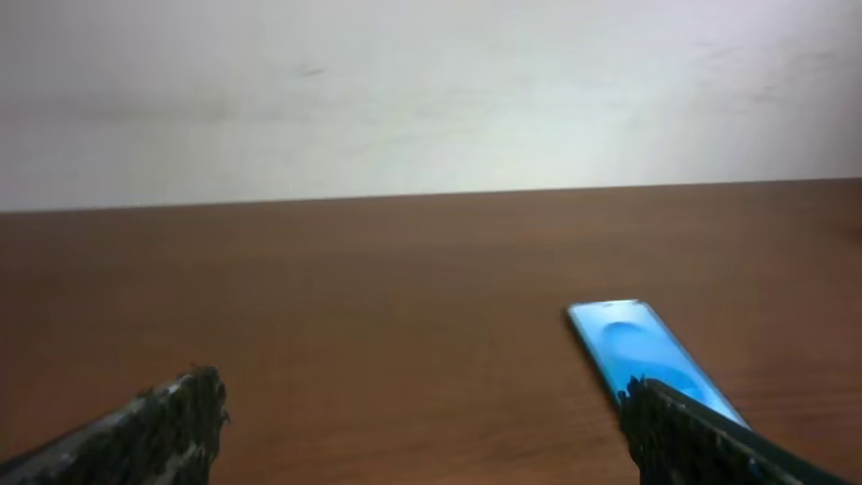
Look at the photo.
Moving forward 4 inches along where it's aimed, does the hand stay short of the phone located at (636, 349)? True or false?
True.
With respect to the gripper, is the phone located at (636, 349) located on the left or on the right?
right
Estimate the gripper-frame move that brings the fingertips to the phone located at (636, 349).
6.4 inches right, then 6.1 inches down, then 8.0 inches forward.
